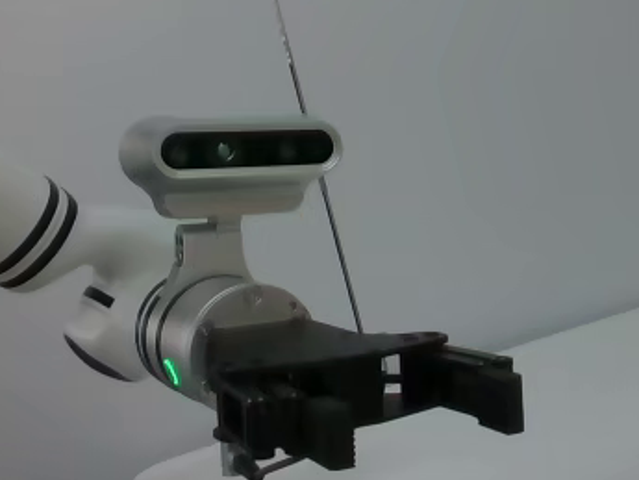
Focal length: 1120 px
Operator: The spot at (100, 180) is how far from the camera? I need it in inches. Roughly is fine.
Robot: 34 in
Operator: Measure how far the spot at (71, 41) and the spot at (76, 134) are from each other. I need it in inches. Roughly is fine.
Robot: 3 in
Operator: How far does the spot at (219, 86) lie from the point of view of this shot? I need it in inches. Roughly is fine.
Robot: 34 in
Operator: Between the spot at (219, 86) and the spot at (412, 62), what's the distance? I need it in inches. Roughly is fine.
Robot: 6 in
